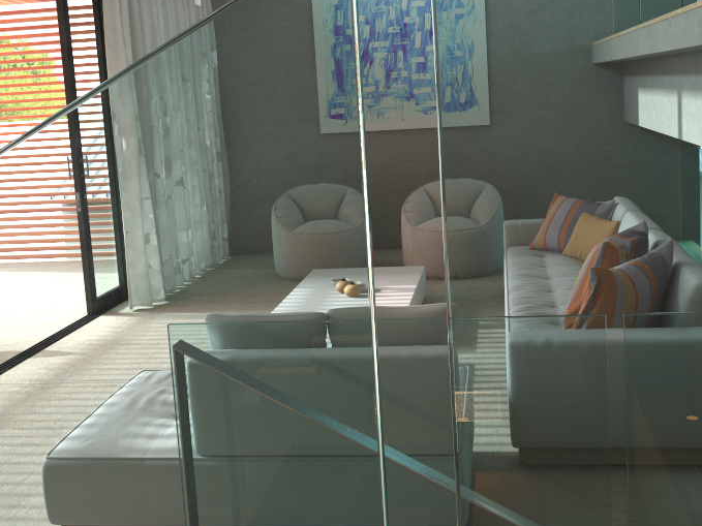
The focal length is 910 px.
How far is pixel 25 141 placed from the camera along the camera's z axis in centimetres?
57

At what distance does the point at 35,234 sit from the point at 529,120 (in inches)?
12.3

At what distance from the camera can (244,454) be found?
0.58 meters

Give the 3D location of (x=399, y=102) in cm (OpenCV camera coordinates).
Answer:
(49, -161, 912)

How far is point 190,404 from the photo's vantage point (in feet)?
1.91

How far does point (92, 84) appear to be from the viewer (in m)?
7.47

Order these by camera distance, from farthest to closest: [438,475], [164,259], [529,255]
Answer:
[438,475], [164,259], [529,255]

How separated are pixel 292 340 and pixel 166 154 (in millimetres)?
136

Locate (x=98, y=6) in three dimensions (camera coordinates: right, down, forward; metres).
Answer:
(-2.06, -2.10, 7.41)

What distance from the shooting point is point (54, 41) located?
31.7 ft

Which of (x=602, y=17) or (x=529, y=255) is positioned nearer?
(x=602, y=17)

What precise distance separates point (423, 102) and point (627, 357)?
28.6 ft

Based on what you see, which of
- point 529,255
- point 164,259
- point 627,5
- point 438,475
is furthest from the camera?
point 438,475

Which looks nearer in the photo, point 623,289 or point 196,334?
point 623,289

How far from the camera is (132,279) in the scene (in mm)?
573

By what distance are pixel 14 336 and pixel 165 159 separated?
0.51 feet

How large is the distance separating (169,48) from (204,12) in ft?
29.5

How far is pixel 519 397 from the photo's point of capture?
1.80ft

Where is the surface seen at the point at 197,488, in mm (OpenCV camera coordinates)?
(-97, 143, 593)

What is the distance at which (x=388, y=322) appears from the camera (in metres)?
2.76

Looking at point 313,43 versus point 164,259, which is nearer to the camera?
point 313,43

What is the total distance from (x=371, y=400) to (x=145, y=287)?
0.16 meters

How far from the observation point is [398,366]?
2.78 meters
